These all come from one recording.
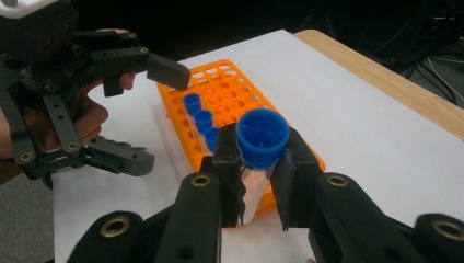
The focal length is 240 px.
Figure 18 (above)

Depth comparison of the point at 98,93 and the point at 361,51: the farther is the point at 361,51.
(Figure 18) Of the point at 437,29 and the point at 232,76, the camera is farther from the point at 437,29.
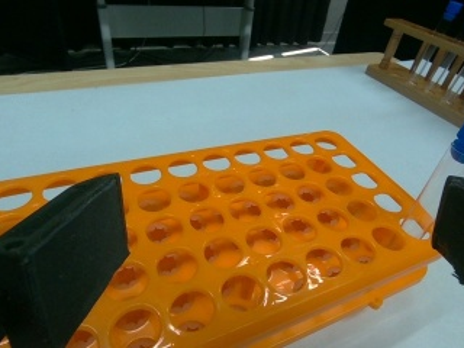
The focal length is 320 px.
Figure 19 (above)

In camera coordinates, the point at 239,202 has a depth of 18 centimetres.
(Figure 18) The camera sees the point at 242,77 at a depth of 35 centimetres.
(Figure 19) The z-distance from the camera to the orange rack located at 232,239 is 16 centimetres.
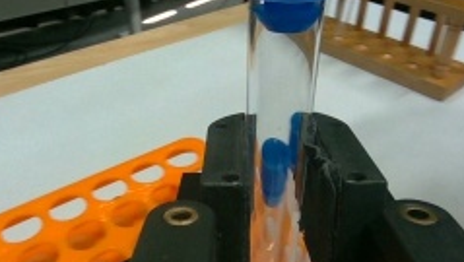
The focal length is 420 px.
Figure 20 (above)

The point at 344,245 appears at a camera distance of 8 centimetres.
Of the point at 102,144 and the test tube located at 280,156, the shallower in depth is the test tube located at 280,156.
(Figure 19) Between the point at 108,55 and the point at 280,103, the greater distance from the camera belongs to the point at 108,55.
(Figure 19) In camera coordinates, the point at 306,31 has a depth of 252 centimetres.
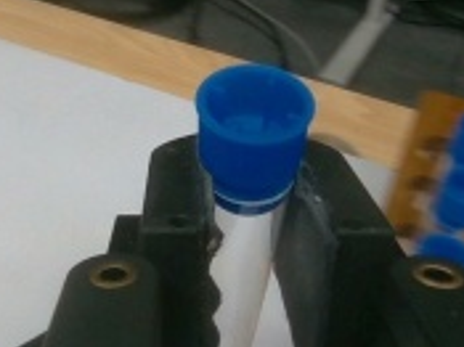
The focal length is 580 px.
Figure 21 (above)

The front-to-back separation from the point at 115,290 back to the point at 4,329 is 22 centimetres.
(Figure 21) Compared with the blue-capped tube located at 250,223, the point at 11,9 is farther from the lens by 46 centimetres.
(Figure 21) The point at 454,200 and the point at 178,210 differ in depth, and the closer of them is the point at 178,210.
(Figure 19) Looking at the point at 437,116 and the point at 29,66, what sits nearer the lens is the point at 437,116.
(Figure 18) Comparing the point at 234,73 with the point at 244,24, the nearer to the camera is the point at 234,73.
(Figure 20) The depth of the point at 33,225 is 22 centimetres.
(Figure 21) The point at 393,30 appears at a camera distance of 174 centimetres.
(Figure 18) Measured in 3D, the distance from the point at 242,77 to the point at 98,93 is 26 centimetres.
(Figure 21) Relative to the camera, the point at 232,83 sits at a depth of 7 centimetres.
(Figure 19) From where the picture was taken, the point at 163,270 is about 15 centimetres away.
